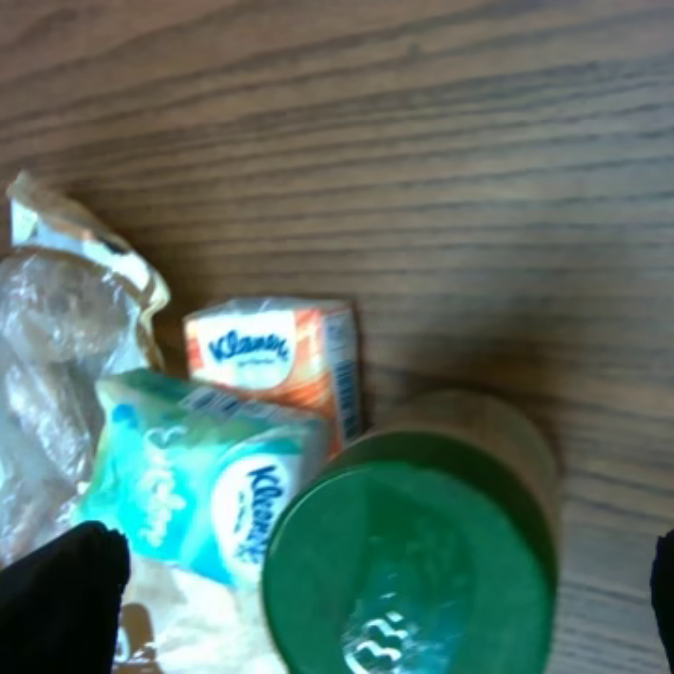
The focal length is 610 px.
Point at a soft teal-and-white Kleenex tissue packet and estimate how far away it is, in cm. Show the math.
Location: (208, 455)
Edges: (171, 561), (218, 390)
Apparent size = √((218 - 171)² + (561 - 390)²) = 177 px
True size ≈ 5.3 cm
Depth = focal length · true size / apparent size = 610 · 5.3 / 177 = 18.3 cm
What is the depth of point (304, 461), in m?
0.173
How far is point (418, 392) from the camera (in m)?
0.212
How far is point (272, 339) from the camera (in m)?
0.198
